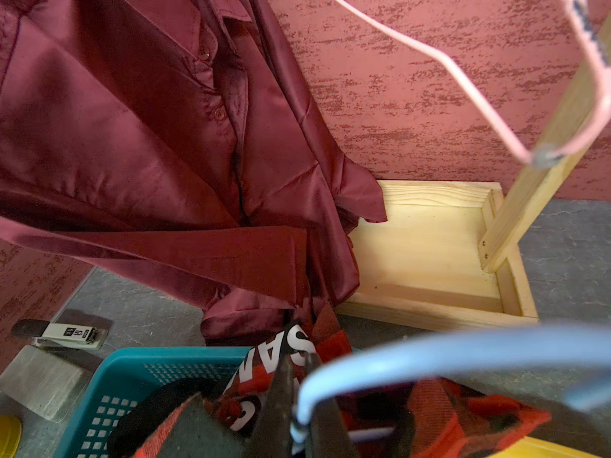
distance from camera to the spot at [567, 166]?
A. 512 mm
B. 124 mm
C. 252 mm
C
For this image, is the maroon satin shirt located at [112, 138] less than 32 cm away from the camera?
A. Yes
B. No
A
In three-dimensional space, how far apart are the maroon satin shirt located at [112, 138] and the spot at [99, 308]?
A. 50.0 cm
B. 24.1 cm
A
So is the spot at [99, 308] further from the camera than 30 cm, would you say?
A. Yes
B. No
A
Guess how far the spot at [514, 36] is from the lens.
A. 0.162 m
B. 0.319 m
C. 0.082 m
B
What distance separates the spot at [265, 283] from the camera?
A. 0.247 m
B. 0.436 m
A
